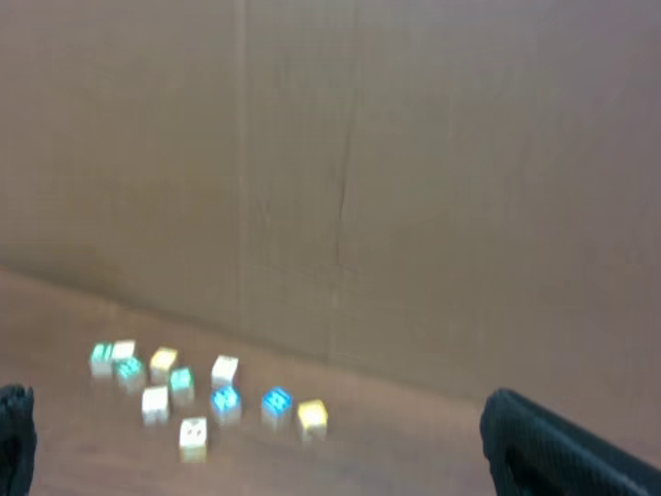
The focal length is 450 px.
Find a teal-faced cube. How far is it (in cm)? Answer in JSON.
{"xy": [225, 397], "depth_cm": 58.1}
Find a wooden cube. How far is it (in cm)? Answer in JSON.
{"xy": [154, 398], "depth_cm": 58.2}
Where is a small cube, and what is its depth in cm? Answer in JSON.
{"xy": [194, 426], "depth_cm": 54.2}
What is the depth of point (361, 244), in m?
0.575
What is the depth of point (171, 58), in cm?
57.1
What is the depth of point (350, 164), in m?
0.533
